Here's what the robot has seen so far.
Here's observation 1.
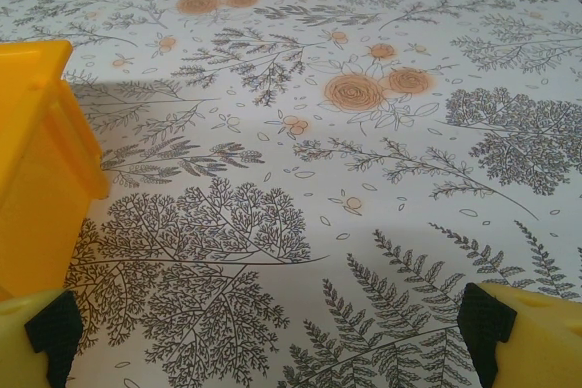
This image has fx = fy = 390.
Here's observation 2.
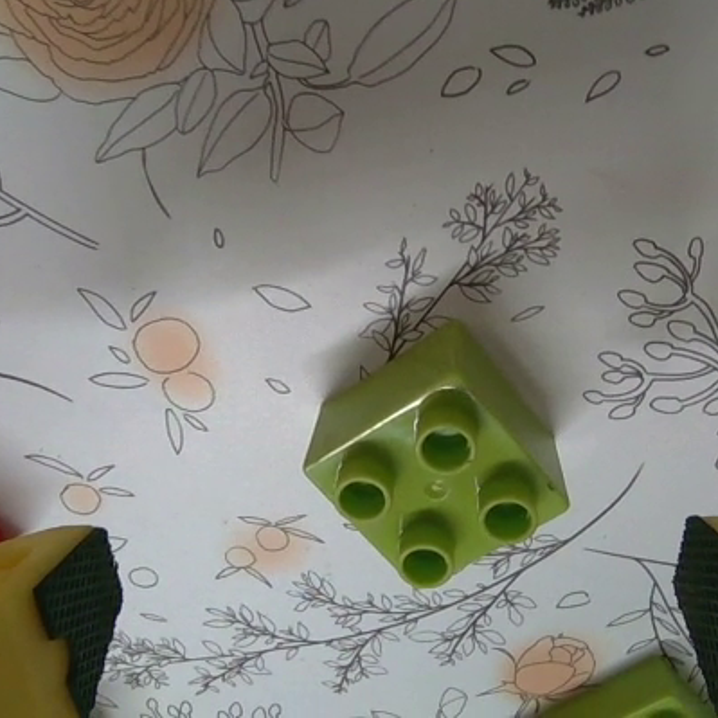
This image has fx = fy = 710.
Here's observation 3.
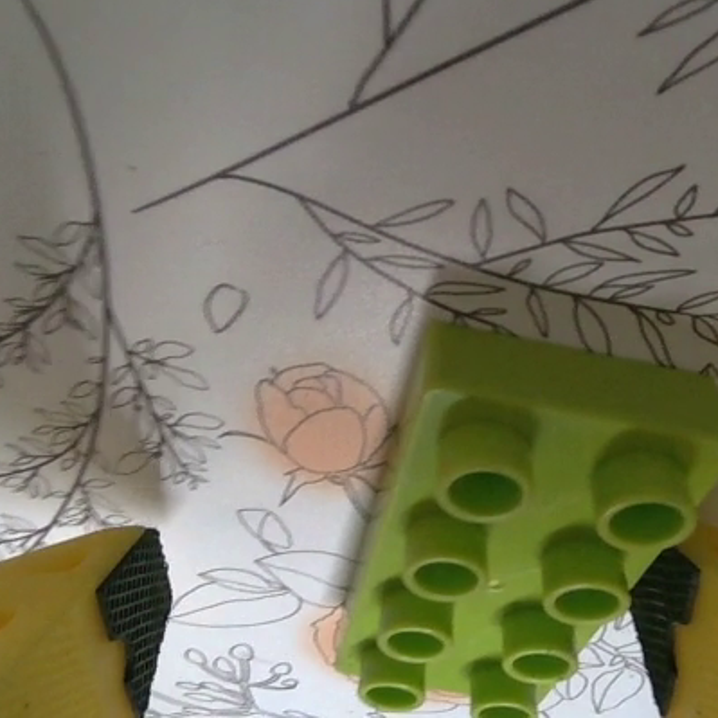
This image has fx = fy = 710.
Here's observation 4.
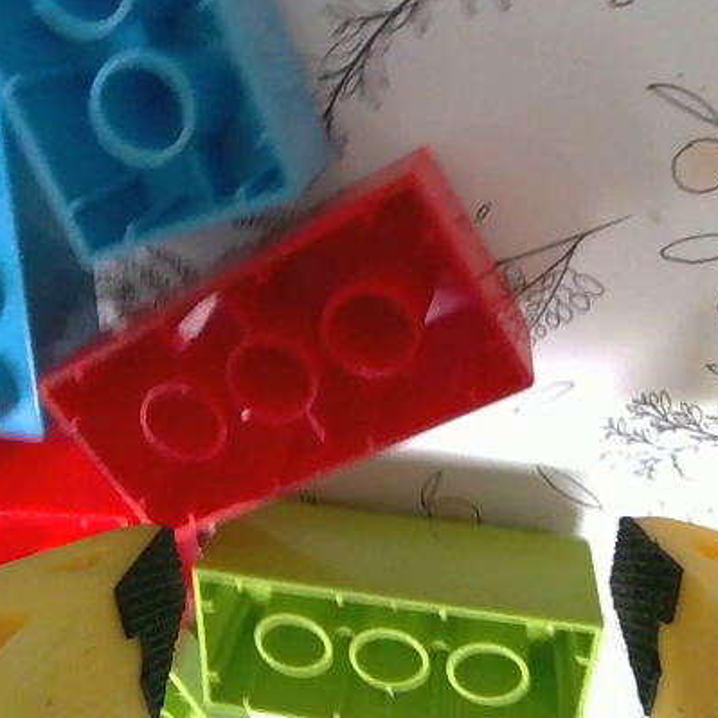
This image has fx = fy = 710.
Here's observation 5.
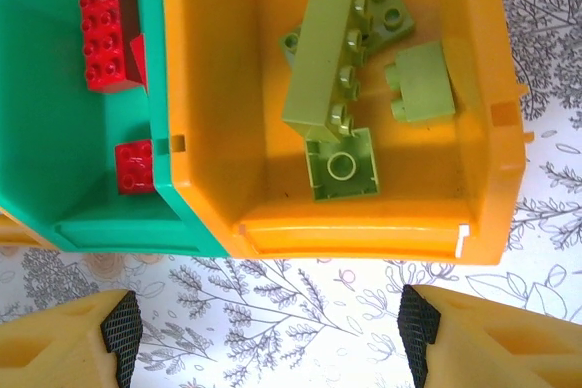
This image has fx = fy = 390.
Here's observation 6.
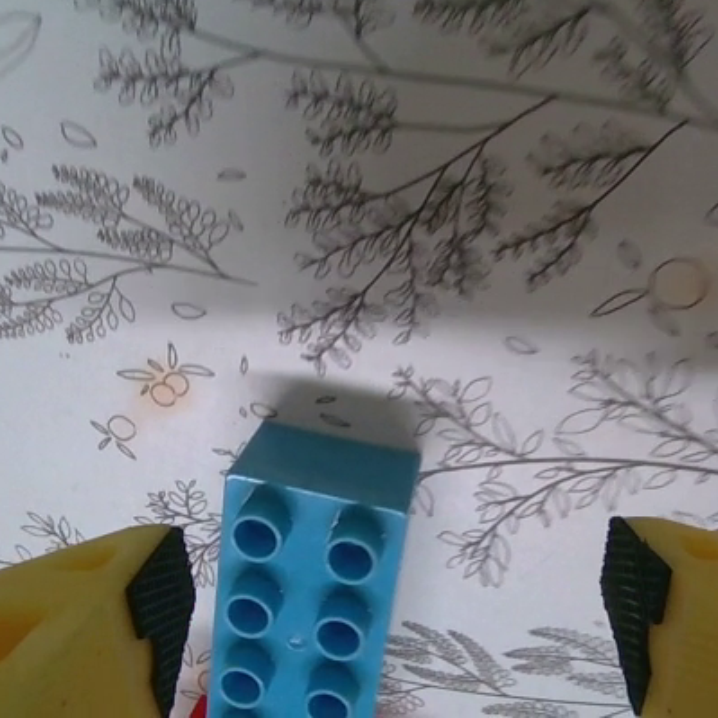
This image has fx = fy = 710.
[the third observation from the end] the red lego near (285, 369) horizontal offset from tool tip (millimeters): left by 16
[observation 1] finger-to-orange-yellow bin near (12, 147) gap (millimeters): 112
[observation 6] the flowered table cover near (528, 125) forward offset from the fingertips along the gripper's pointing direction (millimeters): 43
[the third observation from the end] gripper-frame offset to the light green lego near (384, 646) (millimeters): left by 2, down by 33, forward by 11
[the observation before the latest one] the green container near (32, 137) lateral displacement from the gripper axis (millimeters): left by 132
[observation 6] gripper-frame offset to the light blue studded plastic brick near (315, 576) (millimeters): left by 14, down by 24, forward by 18
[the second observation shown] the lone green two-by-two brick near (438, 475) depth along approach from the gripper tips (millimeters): 19
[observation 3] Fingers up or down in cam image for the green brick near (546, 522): up
